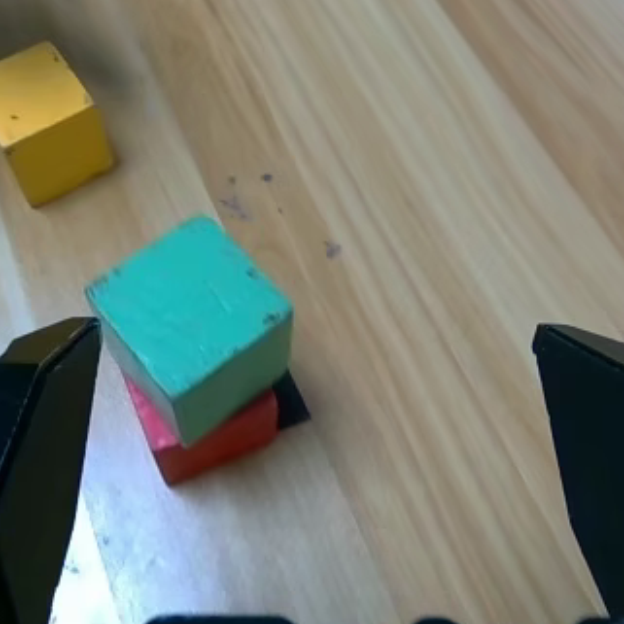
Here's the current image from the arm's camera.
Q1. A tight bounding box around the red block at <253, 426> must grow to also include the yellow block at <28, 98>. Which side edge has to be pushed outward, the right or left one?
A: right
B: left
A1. B: left

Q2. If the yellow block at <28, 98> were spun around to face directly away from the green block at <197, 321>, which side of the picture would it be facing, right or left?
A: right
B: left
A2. B: left

